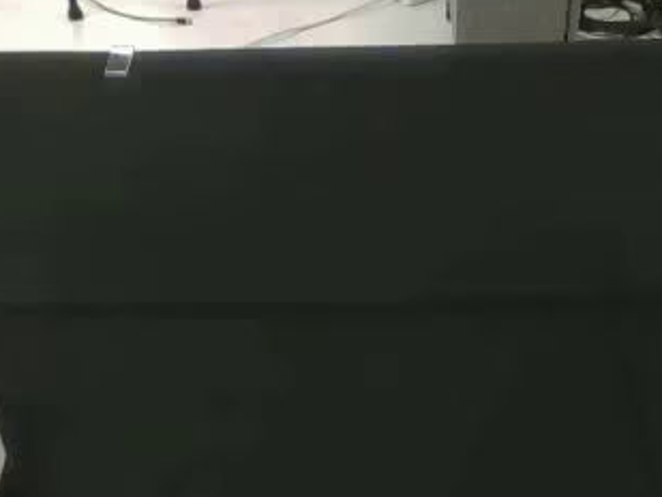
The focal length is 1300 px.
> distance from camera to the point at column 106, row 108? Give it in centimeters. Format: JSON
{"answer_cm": 100.8}
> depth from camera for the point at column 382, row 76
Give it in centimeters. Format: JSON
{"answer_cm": 103.4}
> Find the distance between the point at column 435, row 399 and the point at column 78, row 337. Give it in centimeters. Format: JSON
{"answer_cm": 22.0}
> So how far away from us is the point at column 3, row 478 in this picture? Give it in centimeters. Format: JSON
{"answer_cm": 69.7}
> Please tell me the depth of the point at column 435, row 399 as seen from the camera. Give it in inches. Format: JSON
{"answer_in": 28.8}
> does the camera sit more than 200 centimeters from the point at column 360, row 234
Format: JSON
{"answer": false}
